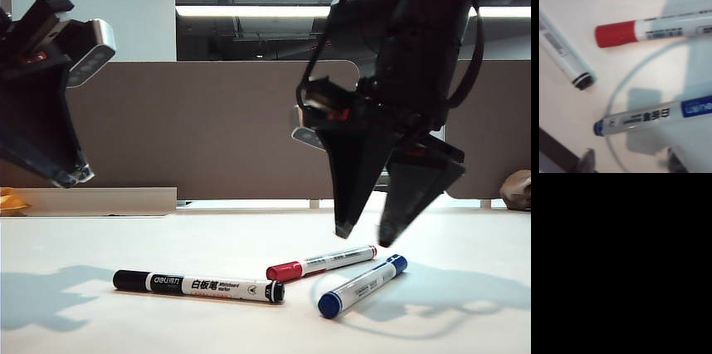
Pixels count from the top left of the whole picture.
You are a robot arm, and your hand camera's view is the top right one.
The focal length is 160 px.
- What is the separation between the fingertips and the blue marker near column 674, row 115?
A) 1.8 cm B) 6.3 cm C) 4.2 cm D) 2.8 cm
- C
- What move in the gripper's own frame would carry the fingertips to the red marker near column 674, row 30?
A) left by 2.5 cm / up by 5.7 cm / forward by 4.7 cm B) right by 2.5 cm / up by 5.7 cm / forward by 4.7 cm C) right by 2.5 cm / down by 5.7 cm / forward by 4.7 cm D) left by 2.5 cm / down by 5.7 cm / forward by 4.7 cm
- B
